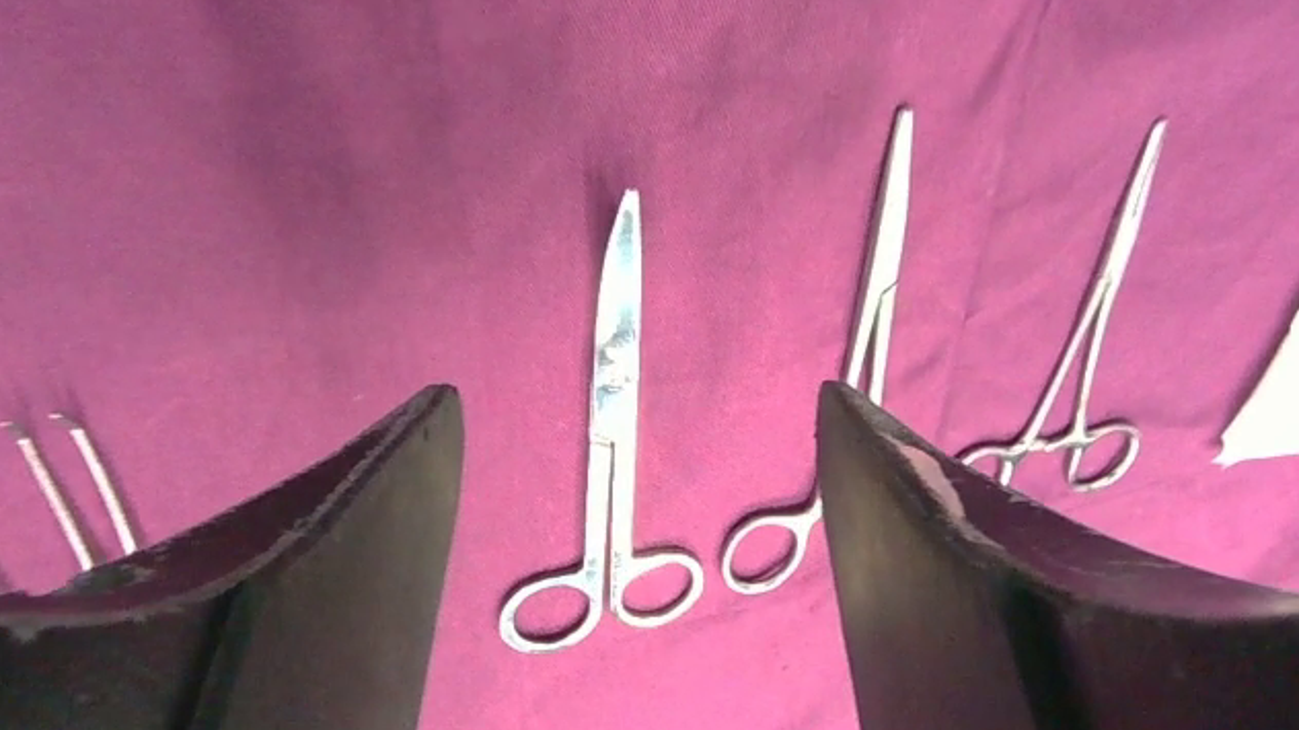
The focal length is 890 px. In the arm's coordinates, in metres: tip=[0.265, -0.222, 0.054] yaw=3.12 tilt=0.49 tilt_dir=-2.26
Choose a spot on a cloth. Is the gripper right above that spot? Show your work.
Cloth: pixel (237, 70)
Spot straight below the gripper: (572, 290)
Error right in the image ~ -0.054 m
Error up in the image ~ 0.052 m
Image right, in the arm's axes = (cos(yaw), sin(yaw)) = (cos(3.12), sin(3.12)) = (-1.000, 0.022)
Image up, in the arm's axes = (-sin(yaw), cos(yaw)) = (-0.022, -1.000)
Move = error right * image right + error up * image up = -0.054 * (-1.000, 0.022) + 0.052 * (-0.022, -1.000) = (0.053, -0.053) m
Goal = tip + move = (0.265, -0.222) + (0.053, -0.053) = (0.318, -0.275) m
Distance to move = sqrt(0.053**2 + (-0.053)**2) = 0.075 m
Lined up (within 0.02 m)? 0.075 >= 0.02, so no
